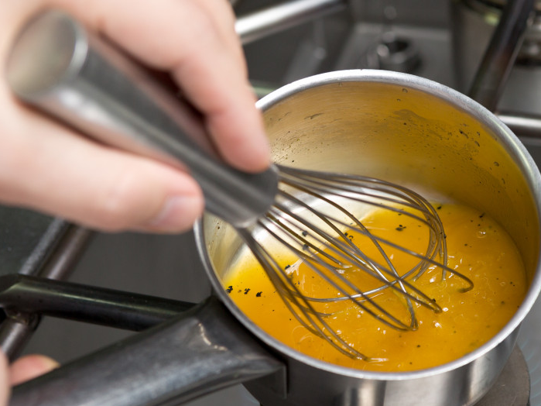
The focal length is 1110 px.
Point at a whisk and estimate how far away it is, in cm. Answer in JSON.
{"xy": [227, 190], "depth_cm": 39.6}
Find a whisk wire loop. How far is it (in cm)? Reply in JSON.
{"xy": [339, 250], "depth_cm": 50.1}
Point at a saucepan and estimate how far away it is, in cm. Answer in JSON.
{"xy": [271, 365], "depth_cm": 41.1}
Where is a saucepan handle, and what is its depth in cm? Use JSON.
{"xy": [142, 378], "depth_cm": 38.9}
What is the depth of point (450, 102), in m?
0.484
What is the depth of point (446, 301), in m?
0.498
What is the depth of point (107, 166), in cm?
35.5
